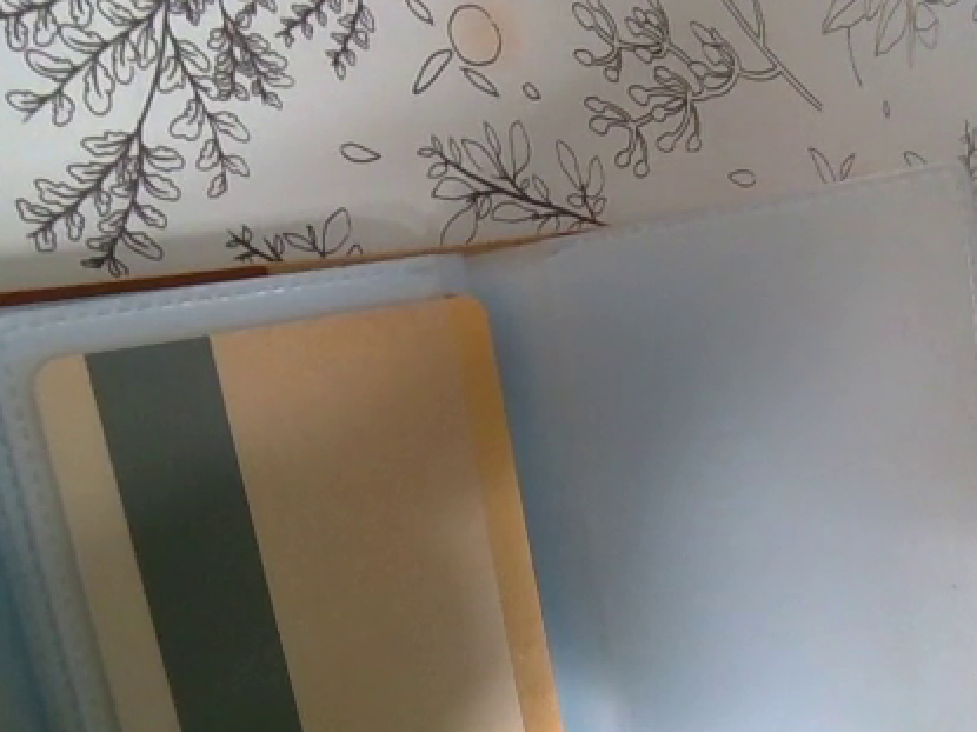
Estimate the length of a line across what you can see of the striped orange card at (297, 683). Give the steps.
Actual span ≈ 5.3 cm
Endpoints: (119, 717), (542, 637)
Span in pixels = √((542 - 119)² + (717 - 637)²) = 430 px
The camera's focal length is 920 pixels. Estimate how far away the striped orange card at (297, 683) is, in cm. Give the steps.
Depth = focal length × actual span / span in pixels = 920 × 5.3 / 430 = 11.3 cm
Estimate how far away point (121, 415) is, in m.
0.095
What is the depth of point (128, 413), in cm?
9.6
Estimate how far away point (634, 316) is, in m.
0.120
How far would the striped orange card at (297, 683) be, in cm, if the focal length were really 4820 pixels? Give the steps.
Depth = focal length × actual span / span in pixels = 4820 × 5.3 / 430 = 59.4 cm
